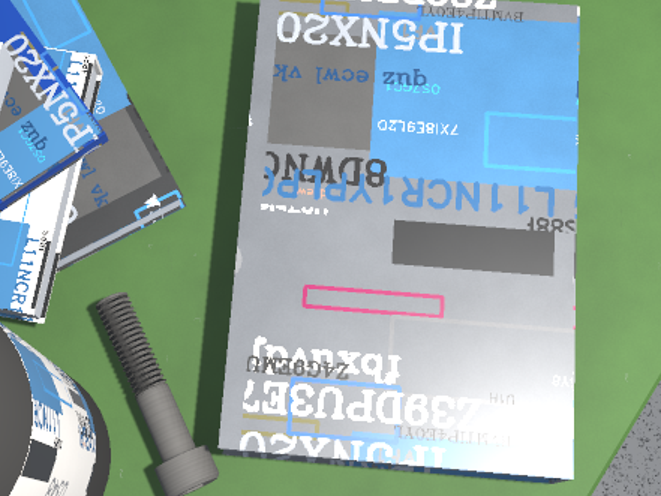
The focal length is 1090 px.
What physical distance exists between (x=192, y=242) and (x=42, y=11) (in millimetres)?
133

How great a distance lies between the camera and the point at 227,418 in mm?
447

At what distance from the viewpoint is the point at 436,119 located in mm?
486

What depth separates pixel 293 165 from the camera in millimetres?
477

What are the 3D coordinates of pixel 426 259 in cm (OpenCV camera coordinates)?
(4.1, 0.5, 46.9)

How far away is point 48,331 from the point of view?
0.489 metres

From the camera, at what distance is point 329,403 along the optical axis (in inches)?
17.75

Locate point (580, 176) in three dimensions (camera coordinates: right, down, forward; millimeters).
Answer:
(116, -33, 519)

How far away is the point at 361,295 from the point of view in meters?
0.463

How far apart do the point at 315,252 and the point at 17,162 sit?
13.4 cm

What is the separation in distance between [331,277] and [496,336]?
0.073 metres

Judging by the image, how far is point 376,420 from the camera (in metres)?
0.450

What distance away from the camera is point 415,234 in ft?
1.546

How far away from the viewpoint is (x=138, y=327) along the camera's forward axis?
1.556ft

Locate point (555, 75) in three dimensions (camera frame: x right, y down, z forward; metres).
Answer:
(0.099, -0.076, 0.493)
